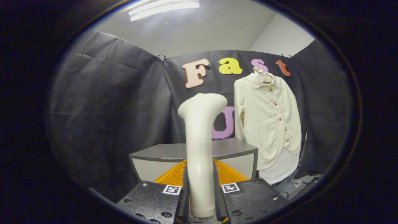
1. State how much farther from the camera pixel (160, 74) is than the cream garment steamer located at (200, 145).
A: 73.4 centimetres
B: 42.5 centimetres
A: 73.4 centimetres
2. State how much farther from the camera the cream button-up shirt located at (269, 118) is than the grey table located at (230, 147).
A: 3.9 centimetres
B: 2.2 centimetres
C: 1.2 centimetres
D: 7.0 centimetres
D: 7.0 centimetres
3. State how much farther from the camera pixel (222, 114) is than pixel (247, 161).
A: 53.3 centimetres
B: 94.1 centimetres
A: 53.3 centimetres
4. State how much farther from the camera pixel (125, 92) is than pixel (269, 145).
A: 15.2 centimetres
B: 8.2 centimetres
B: 8.2 centimetres
5. State how much farther from the camera pixel (239, 59) is than pixel (274, 100).
A: 176.7 centimetres
B: 359.9 centimetres
C: 42.6 centimetres
D: 86.7 centimetres
C: 42.6 centimetres
6. What is the direct line distance between the cream button-up shirt located at (269, 118) and pixel (239, 59)?
A: 340.0 centimetres
B: 213.8 centimetres
C: 84.6 centimetres
D: 134.5 centimetres
C: 84.6 centimetres
7. Tell me the distance between the grey table located at (230, 147) and the cream garment steamer located at (200, 145).
A: 30.8 centimetres
B: 57.9 centimetres
A: 30.8 centimetres
